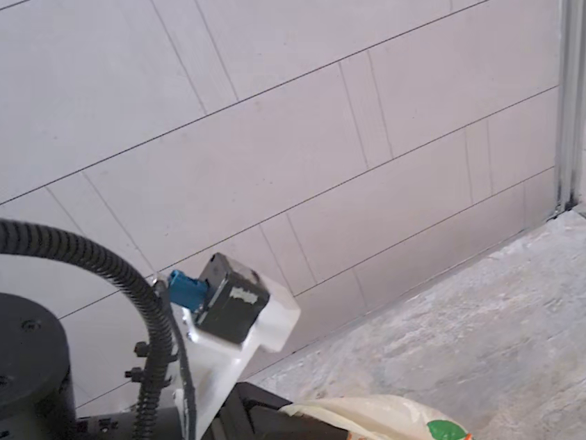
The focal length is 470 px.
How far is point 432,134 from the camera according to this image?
0.642 meters

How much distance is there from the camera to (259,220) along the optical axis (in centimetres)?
64.6

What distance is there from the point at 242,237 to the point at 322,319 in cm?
18.1

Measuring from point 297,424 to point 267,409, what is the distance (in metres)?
0.020

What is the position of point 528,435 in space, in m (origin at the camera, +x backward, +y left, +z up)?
(-0.441, -0.253, -0.217)

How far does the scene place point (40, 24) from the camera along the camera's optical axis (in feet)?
1.731

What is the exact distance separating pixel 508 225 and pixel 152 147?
0.523 metres

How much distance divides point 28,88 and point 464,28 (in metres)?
0.466

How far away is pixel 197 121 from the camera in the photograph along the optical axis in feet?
1.920

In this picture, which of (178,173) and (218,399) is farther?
(178,173)

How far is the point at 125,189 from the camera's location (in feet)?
1.968

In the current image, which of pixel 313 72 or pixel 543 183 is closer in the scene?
pixel 313 72

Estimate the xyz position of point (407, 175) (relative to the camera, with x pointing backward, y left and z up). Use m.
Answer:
(-0.660, -0.162, 0.057)

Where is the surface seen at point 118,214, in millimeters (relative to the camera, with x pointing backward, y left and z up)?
(-609, 188, -1)

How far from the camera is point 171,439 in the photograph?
0.823ft

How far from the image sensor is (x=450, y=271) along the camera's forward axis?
26.96 inches

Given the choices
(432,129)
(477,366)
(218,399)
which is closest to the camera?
(218,399)

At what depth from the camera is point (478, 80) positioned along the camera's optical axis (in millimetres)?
622

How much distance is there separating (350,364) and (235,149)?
0.289m

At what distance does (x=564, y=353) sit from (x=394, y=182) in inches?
12.39

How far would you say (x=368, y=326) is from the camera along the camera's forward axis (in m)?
0.662

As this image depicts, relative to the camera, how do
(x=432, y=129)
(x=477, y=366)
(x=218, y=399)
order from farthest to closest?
(x=432, y=129), (x=477, y=366), (x=218, y=399)
